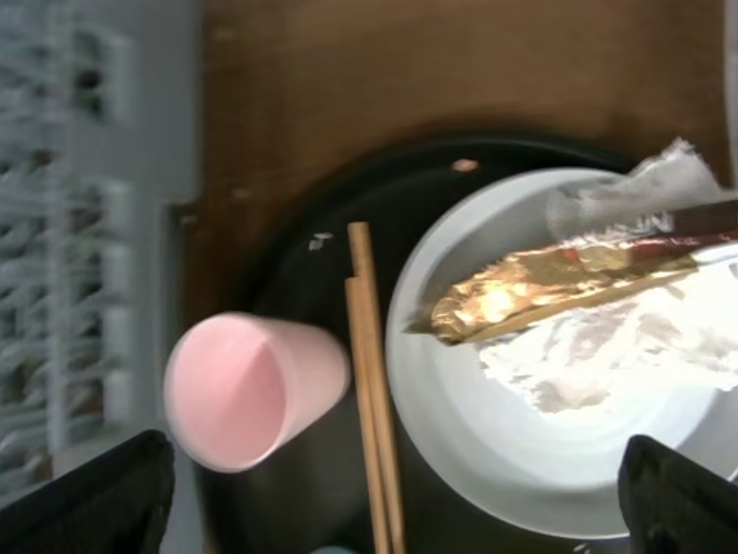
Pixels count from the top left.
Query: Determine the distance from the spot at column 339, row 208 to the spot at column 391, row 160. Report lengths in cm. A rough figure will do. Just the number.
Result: 5
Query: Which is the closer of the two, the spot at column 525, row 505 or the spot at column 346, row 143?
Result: spot at column 525, row 505
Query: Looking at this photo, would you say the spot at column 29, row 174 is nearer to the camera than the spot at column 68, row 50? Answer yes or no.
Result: No.
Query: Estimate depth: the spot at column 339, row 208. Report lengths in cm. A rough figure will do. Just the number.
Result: 32
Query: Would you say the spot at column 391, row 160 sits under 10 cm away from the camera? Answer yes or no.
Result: No.
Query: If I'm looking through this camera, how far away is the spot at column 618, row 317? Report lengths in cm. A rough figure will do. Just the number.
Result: 23
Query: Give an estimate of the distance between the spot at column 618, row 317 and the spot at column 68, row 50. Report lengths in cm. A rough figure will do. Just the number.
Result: 34
